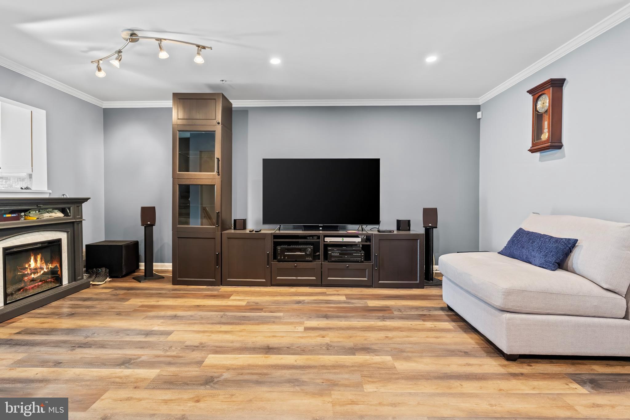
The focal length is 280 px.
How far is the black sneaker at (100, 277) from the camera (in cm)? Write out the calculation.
Edges: (88, 271), (108, 271)
Physical span across the line of sight ≈ 24.9 cm
Span in the image = 108 - 88 = 20 px
Depth = focal length · physical span / span in the image = 280 · 24.9 / 20 = 348.6 cm
